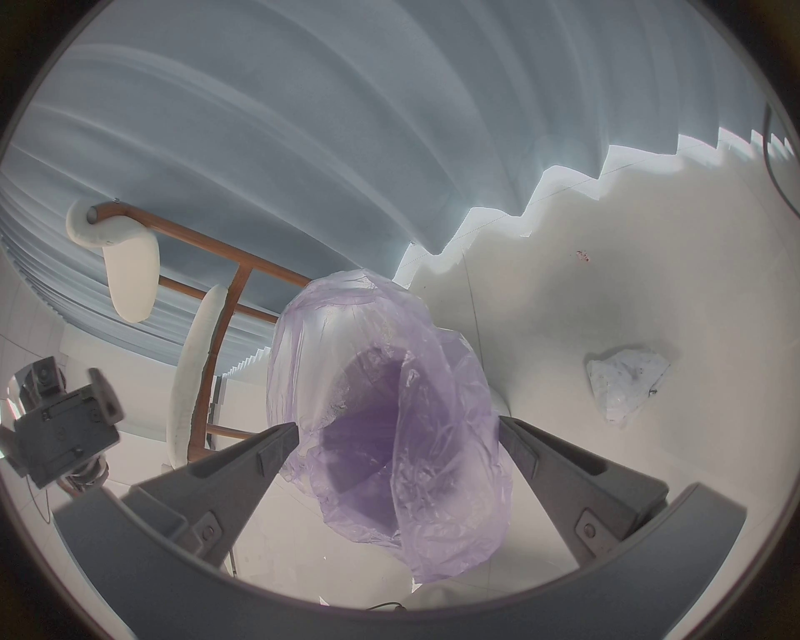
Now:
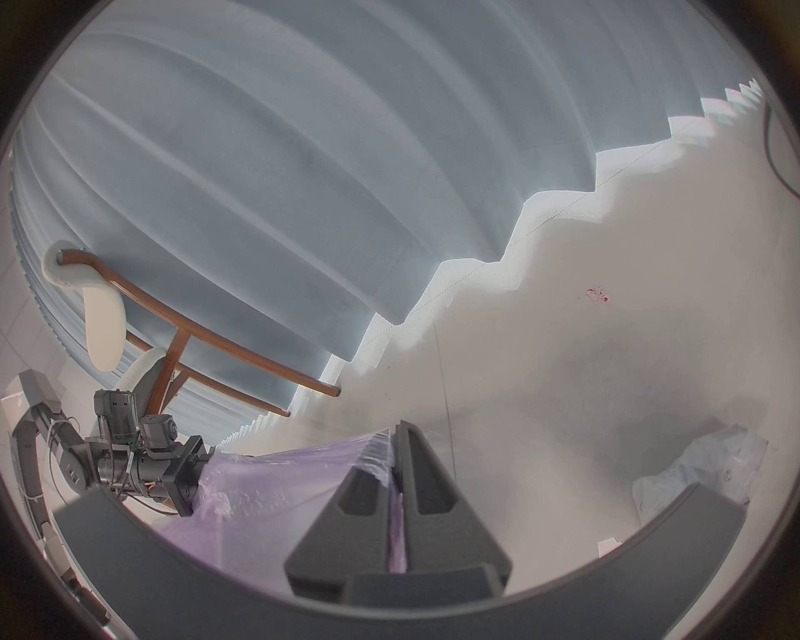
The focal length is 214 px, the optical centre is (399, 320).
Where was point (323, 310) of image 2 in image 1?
[371, 239]
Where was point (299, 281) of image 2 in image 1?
[353, 215]
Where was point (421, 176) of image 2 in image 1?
[476, 149]
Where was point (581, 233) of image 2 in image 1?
[581, 208]
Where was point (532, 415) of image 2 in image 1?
[531, 321]
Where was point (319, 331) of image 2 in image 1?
[366, 257]
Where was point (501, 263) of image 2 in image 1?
[520, 218]
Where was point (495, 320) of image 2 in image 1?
[511, 259]
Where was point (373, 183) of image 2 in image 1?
[433, 143]
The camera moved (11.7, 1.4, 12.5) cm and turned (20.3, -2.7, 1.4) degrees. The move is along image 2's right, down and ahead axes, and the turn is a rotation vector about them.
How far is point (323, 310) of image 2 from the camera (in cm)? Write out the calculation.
Match in image 1: (371, 239)
Lens distortion: small
Without the rotation = (371, 239) rotated by (-20.3, 2.7, -1.4) degrees = (382, 319)
Shift in x = 382 - 323 = 59 px
Pixels from centre = 382 - 399 = -17 px
Depth = (focal length * move right - pixels from centre * move ahead) / shift = (214 * 11.7 - (-17) * 12.5) / 59 = (2503.8 - (-212.5)) / 59 = 2716.3 / 59 = 46.0 cm
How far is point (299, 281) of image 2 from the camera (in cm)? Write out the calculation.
Match in image 1: (353, 215)
Lens distortion: too large to triangulate
Depth: about 42.0 cm
